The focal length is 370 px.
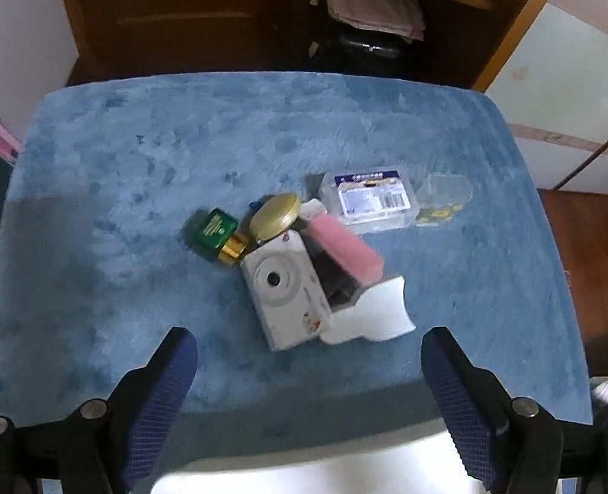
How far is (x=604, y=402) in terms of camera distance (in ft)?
1.62

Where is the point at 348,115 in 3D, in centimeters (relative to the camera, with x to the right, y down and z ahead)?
(5.3, -15.5, 41.6)

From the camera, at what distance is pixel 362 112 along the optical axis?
421 mm

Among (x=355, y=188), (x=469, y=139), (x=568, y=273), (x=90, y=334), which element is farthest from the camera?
(x=568, y=273)

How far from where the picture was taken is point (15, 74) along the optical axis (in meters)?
0.74

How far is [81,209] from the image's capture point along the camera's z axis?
12.67 inches

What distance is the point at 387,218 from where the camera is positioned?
13.37 inches

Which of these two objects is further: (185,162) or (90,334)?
(185,162)

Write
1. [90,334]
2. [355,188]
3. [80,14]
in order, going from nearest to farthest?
[90,334] → [355,188] → [80,14]

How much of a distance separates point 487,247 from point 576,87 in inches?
31.18

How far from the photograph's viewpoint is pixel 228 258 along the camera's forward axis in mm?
312

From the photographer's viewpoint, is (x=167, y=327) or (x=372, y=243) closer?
(x=167, y=327)

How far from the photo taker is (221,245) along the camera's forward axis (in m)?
0.30

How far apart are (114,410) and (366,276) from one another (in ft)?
0.74

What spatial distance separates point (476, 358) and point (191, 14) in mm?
1360

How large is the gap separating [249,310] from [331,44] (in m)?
0.88

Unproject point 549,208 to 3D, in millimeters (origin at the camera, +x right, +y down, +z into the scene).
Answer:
(1026, -153, 1302)

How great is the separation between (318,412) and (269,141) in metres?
0.27

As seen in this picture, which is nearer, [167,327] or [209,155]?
[167,327]

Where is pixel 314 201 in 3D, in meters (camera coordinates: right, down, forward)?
(0.009, -0.042, 0.338)

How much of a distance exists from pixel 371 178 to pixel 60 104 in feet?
1.26

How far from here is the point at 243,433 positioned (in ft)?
0.90

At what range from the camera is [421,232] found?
0.37 m
